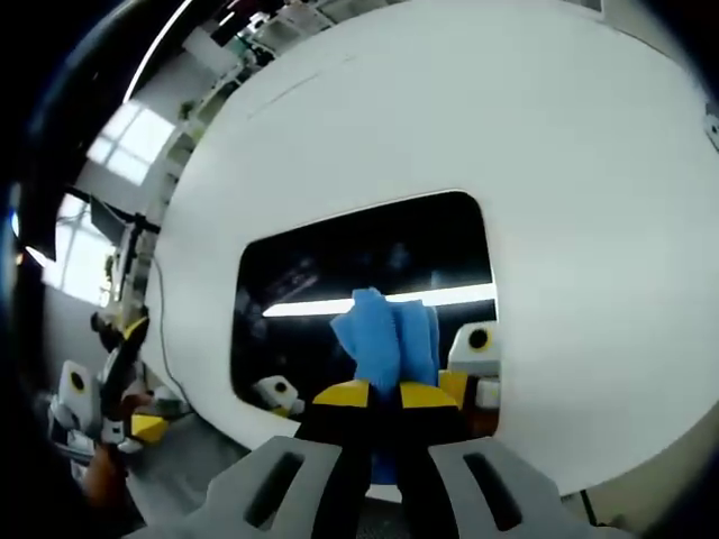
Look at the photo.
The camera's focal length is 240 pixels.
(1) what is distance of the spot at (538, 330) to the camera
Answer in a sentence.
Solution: It's roughly 4.2 in from the lens.
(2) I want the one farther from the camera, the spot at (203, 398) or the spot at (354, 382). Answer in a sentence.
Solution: The spot at (203, 398) is the farther one.
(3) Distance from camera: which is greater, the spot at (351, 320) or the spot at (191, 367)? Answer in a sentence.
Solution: The spot at (191, 367) is the farther one.
